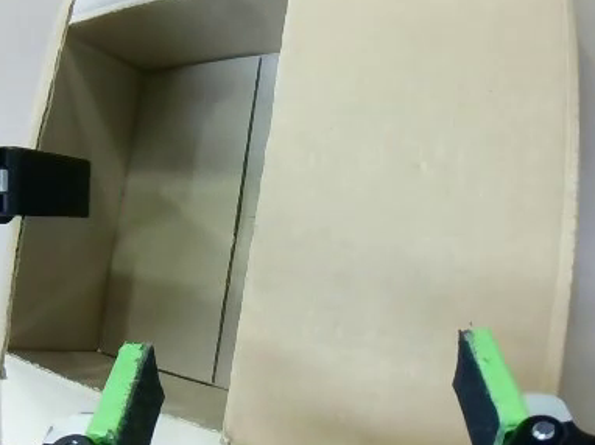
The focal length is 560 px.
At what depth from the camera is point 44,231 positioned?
0.38 meters

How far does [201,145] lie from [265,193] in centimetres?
21.6

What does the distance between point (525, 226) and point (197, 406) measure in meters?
0.21

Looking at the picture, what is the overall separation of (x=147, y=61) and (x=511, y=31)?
31.9cm

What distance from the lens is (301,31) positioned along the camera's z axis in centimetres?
22.3

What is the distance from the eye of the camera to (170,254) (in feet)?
1.37

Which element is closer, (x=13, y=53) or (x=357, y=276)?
(x=357, y=276)

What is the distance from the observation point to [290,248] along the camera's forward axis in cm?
21.4

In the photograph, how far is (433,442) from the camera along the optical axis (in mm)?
194

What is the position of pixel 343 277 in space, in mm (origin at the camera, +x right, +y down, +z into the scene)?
(17, 21, 208)

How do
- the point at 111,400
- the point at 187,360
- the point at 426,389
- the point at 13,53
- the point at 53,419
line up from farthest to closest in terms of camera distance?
the point at 13,53 > the point at 187,360 > the point at 53,419 > the point at 426,389 > the point at 111,400

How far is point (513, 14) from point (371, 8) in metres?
0.06

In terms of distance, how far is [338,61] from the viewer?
218 millimetres

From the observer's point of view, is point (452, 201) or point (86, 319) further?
point (86, 319)

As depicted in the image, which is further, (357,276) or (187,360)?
(187,360)

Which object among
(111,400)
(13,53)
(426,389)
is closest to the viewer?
(111,400)

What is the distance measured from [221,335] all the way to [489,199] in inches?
9.27

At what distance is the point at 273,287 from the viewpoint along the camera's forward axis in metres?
0.21

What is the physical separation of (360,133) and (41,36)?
50.8cm

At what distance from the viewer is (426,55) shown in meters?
0.21

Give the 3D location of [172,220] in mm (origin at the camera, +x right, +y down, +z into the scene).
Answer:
(-96, -1, 424)

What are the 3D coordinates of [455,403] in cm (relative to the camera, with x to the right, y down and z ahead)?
(5.8, 6.7, 19.5)

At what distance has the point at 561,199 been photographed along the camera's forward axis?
0.20 m
